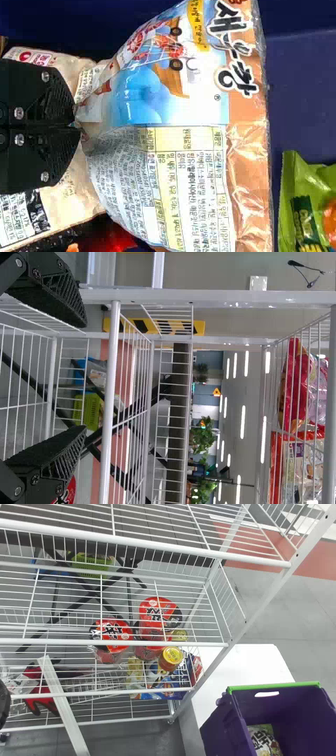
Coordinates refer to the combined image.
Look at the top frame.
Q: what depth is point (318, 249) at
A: approximately 8.6 inches
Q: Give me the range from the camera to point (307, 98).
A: approximately 10.2 inches
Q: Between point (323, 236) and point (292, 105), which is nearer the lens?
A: point (323, 236)
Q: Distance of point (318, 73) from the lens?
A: approximately 10.2 inches
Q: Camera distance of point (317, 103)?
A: approximately 10.1 inches
